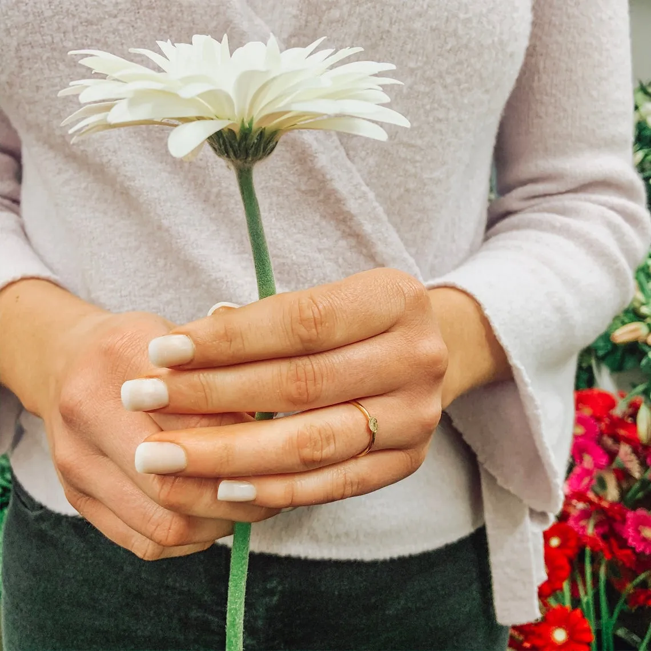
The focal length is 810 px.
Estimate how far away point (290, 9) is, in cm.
39.5
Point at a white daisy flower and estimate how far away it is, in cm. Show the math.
Position in the image: (233, 95)
Opposite edges: (61, 92), (387, 95)
Span in pixels = sqrt((387 - 61)**2 + (95 - 92)**2) = 326 px
Real span ~ 9.8 cm
Depth = focal length * real span / span in pixels = 810 * 9.8 / 326 = 24.3 cm
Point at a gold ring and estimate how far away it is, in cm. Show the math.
Position in the image: (370, 426)
Opposite edges: (356, 400), (370, 451)
Span in pixels = sqrt((370 - 356)**2 + (451 - 400)**2) = 53 px
Real span ~ 2.0 cm
Depth = focal length * real span / span in pixels = 810 * 2.0 / 53 = 30.6 cm
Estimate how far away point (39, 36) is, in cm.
39.3
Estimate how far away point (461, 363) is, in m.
0.39
